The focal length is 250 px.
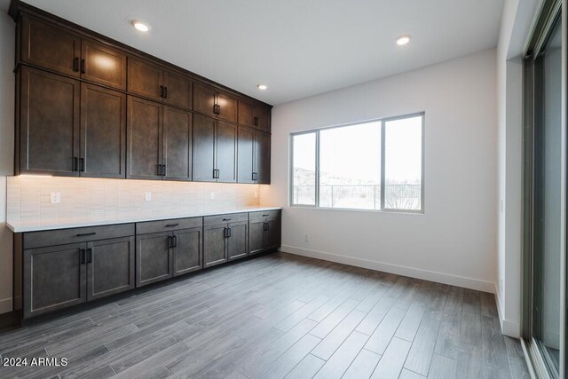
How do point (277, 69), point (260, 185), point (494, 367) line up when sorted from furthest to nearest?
point (260, 185), point (277, 69), point (494, 367)

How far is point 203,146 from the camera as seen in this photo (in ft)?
12.9

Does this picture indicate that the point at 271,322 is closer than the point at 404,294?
Yes

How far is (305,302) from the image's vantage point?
108 inches

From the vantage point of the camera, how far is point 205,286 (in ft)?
10.5

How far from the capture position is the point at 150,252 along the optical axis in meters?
3.02

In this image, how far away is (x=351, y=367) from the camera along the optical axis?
173 centimetres

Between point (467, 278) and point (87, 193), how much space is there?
15.4 feet

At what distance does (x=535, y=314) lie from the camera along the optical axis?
6.21 feet

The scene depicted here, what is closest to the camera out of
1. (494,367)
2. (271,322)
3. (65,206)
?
(494,367)

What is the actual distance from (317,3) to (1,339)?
152 inches

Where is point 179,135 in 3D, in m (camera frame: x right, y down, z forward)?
(-1.48, -0.77, 3.61)

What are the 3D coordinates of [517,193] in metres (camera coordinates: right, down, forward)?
(1.88, 0.03, 2.05)

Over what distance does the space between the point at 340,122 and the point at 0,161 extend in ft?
13.7

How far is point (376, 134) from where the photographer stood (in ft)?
13.1

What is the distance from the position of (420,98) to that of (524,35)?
168 centimetres

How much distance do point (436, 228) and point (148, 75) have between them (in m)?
4.23

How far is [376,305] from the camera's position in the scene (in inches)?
105

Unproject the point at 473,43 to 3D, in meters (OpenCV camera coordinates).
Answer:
(2.14, -1.65, 2.88)

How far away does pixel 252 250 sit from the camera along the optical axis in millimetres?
4387

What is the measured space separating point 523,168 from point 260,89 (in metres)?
3.59

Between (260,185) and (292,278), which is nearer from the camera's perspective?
(292,278)

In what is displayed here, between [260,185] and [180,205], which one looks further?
[260,185]
